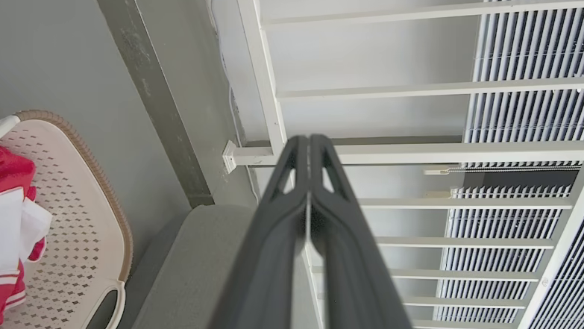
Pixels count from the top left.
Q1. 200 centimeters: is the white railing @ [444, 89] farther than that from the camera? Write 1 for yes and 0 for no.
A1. 0

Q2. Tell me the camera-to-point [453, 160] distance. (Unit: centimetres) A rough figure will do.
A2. 96 centimeters

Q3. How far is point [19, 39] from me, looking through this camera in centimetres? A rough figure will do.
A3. 49 centimeters

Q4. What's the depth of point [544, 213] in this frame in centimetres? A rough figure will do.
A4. 109 centimeters

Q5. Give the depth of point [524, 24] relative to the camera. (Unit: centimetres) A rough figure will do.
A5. 76 centimeters

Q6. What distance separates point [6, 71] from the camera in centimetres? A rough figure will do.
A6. 48 centimeters

